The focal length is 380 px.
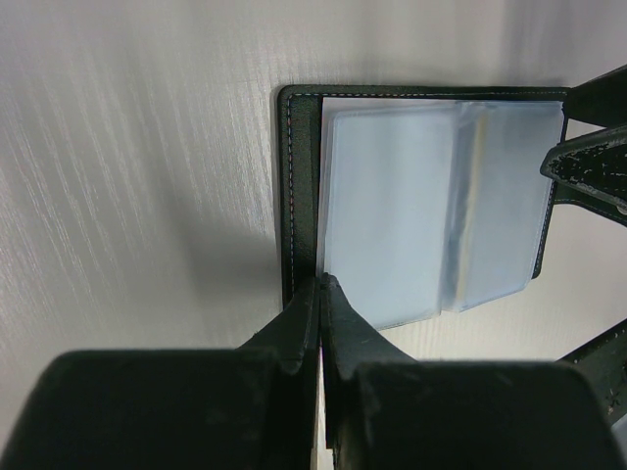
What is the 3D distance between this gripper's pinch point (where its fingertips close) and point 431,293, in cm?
6.1

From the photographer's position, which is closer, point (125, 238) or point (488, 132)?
point (125, 238)

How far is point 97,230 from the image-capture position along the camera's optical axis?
0.368 feet

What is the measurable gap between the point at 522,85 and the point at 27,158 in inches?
7.66

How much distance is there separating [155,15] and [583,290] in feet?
0.984

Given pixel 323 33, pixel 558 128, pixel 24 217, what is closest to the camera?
pixel 24 217

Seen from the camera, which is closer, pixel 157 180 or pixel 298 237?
pixel 157 180

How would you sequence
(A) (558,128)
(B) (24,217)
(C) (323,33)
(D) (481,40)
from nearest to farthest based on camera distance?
(B) (24,217) → (C) (323,33) → (D) (481,40) → (A) (558,128)

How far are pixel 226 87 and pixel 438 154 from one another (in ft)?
0.285

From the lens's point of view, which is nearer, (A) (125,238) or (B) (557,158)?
(A) (125,238)

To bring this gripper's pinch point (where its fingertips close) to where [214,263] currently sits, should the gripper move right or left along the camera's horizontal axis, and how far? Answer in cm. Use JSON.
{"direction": "left", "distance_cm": 3.7}

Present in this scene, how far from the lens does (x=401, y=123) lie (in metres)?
0.144

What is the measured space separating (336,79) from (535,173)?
115mm

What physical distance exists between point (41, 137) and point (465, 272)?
0.172m

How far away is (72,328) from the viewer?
0.384 feet

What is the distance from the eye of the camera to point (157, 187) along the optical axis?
116 mm

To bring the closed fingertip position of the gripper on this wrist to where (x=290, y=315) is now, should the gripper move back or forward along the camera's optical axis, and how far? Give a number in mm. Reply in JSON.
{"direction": "back", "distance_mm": 48}

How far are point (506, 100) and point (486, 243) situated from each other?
66mm

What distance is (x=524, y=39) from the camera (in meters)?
0.168

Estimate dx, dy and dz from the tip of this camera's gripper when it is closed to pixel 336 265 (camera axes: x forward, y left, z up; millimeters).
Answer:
(2, -6, 7)

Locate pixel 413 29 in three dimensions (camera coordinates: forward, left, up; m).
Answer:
(0.141, -0.035, 0.076)

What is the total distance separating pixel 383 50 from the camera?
13.8 centimetres

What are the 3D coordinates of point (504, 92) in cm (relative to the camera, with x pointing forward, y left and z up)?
(16.8, -8.2, 6.3)

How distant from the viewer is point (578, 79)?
19.4 cm

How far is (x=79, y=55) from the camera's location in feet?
0.320

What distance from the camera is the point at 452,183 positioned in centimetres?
16.3

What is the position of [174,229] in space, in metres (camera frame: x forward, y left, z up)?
(0.123, 0.046, 0.002)
